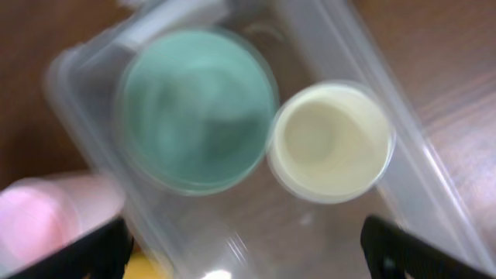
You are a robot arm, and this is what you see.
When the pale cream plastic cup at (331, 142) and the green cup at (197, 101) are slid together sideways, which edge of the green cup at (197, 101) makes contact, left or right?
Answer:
Right.
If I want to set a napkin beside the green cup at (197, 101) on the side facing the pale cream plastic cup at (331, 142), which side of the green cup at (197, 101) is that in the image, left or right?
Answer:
Right.
